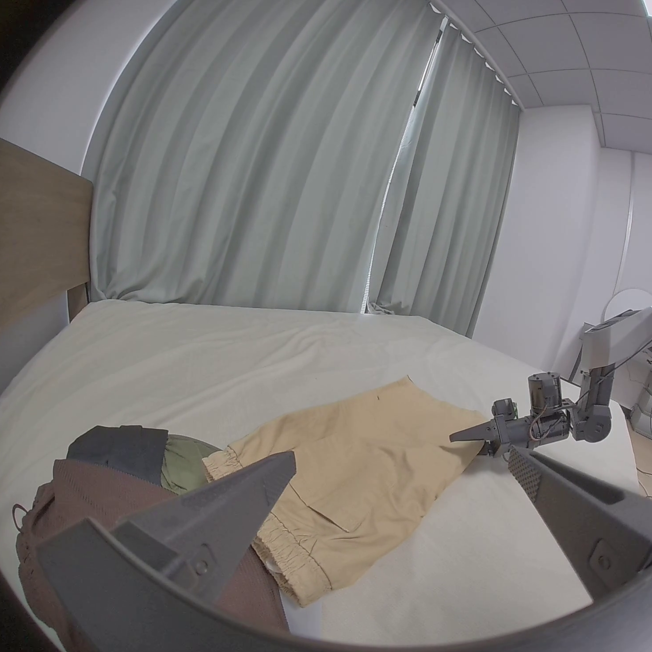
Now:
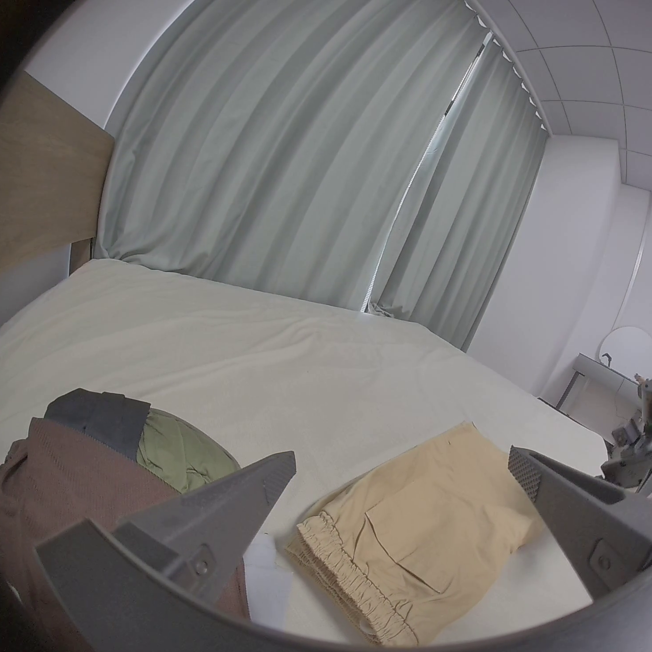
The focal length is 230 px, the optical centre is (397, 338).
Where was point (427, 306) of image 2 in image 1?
[426, 298]
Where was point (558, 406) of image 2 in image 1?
[571, 379]
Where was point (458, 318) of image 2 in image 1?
[458, 305]
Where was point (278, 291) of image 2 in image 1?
[277, 305]
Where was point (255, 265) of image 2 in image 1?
[250, 283]
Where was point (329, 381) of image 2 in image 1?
[338, 384]
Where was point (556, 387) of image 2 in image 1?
[566, 359]
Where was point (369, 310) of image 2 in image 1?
[368, 310]
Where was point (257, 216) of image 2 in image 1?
[245, 235]
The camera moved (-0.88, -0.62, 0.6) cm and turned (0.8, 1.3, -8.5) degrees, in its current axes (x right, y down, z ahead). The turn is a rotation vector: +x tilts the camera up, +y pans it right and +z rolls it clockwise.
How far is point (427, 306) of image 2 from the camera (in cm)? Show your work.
Same point in image 1: (426, 298)
Lens distortion: small
With the camera's turn undone = (426, 298) rotated by (-0.8, -1.3, 8.5) degrees = (426, 306)
Parallax in x = 426 - 427 = -1 px, too small to triangulate
Estimated depth: about 184.1 cm
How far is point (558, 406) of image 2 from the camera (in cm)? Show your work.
Same point in image 1: (571, 379)
Lens distortion: too large to triangulate
Estimated depth: about 205.3 cm
